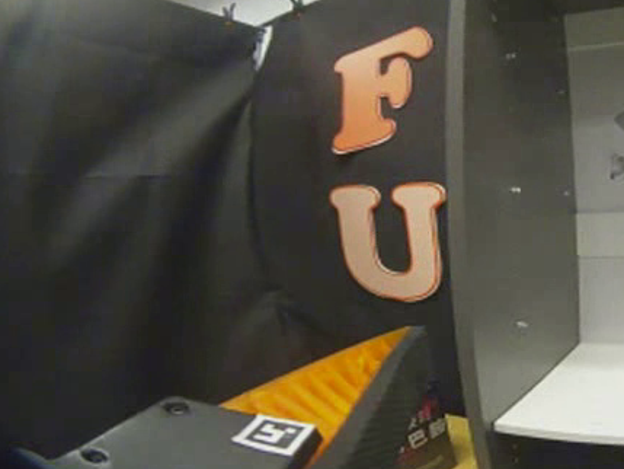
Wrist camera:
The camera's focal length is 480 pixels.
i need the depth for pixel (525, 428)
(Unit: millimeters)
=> 380 millimeters
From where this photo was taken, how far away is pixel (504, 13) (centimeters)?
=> 44.0 centimeters
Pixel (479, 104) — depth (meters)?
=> 0.405 meters
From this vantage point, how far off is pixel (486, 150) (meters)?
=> 0.412 meters
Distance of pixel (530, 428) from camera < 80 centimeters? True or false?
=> true
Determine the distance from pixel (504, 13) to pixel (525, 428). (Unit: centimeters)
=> 49.7 centimeters
